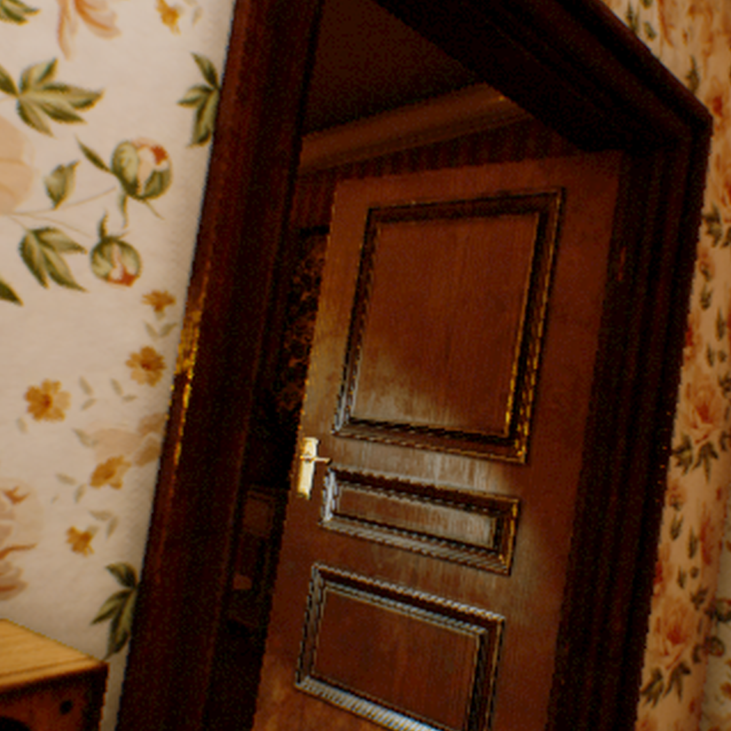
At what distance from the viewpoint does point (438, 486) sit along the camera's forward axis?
2.52 m

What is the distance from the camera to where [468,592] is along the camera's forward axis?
2.38 m

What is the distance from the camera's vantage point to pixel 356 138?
4.84 m

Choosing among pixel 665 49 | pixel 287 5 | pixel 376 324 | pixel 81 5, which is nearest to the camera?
pixel 81 5

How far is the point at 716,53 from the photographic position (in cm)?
247

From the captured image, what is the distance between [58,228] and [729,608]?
2.62 m

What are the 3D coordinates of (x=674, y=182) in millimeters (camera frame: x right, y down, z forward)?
(994, -581, 2275)

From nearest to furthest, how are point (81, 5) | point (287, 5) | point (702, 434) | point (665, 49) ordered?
point (81, 5), point (287, 5), point (665, 49), point (702, 434)

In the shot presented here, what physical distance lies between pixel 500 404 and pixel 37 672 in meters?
1.83

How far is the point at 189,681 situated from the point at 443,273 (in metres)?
1.76

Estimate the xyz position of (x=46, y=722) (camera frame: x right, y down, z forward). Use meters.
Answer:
(-0.32, 0.37, 0.78)

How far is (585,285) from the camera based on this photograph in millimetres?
2294

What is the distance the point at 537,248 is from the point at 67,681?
6.61 ft

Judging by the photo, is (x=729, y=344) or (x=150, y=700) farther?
(x=729, y=344)

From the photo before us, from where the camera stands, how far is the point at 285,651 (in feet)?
9.45

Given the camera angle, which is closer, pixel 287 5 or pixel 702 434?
pixel 287 5

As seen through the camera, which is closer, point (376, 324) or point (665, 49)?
point (665, 49)

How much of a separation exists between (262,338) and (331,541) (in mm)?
1656

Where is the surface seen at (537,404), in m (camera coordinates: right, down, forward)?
(0.57, 0.13, 2.34)

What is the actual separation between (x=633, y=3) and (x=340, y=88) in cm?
255

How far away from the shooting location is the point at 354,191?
3.05 metres

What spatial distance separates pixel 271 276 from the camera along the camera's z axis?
1.34 metres

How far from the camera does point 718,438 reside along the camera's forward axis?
2.62 metres
